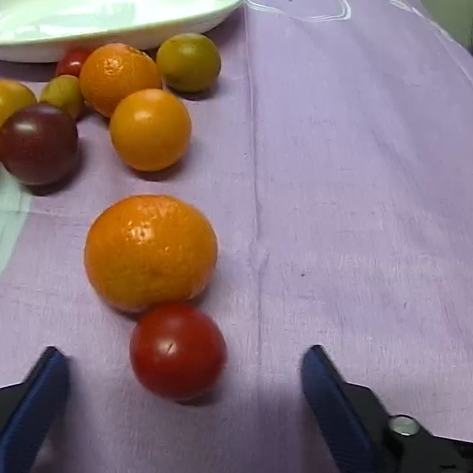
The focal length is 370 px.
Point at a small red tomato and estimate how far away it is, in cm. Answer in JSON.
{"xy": [178, 350], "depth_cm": 9.8}
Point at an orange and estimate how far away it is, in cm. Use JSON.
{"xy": [148, 247], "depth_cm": 10.5}
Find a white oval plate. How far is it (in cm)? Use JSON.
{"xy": [139, 5], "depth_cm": 29.3}
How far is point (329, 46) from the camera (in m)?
0.250
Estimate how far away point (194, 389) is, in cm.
10.0
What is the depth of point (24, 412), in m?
0.077
